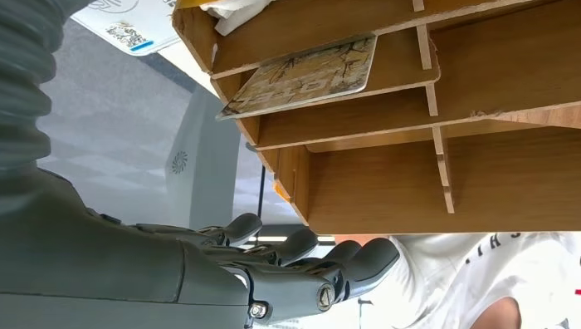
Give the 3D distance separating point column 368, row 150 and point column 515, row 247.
56.3 cm
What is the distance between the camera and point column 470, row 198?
21.1 cm
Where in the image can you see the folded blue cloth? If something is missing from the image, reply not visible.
not visible
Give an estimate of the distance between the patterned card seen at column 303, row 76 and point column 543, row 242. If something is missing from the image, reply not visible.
73.1 cm
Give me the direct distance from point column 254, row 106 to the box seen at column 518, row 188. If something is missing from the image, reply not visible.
16.0 cm
